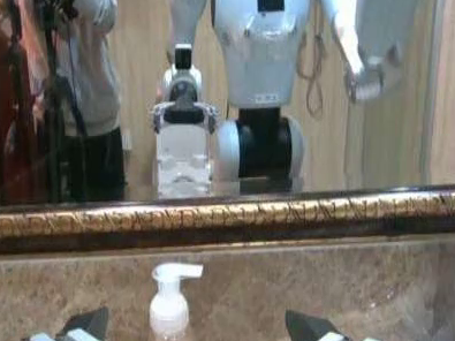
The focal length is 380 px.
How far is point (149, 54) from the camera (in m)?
2.462
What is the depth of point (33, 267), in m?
0.440
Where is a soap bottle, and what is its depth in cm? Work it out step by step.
Position in the image: (169, 338)
Endpoints: (149, 310), (188, 313)
Apparent size = √((188 - 149)² + (313 - 310)²) = 39 px
Real size ≈ 3.7 cm
Distance from the camera = focal length × real size / apparent size = 380 × 3.7 / 39 = 36.1 cm
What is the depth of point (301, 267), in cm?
44.2
